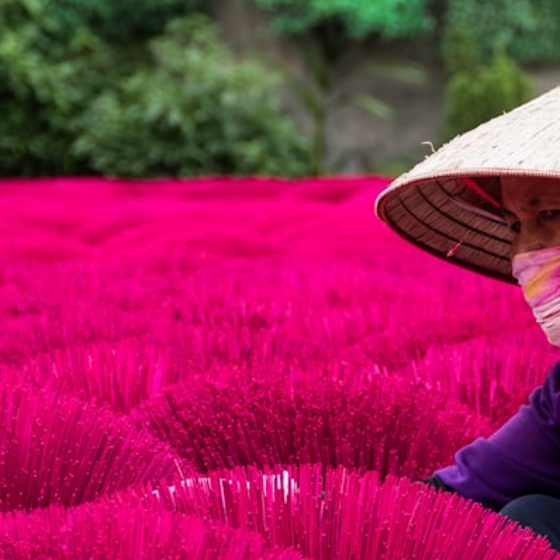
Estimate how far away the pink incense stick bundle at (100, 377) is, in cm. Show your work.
Opposite edges: (23, 365), (198, 372)
True size: about 35.6 cm
Apparent size = sqrt((198 - 23)^2 + (372 - 365)^2) = 175 px
Focal length: about 1850 px
Depth = focal length * true size / apparent size = 1850 * 35.6 / 175 = 376.3 cm
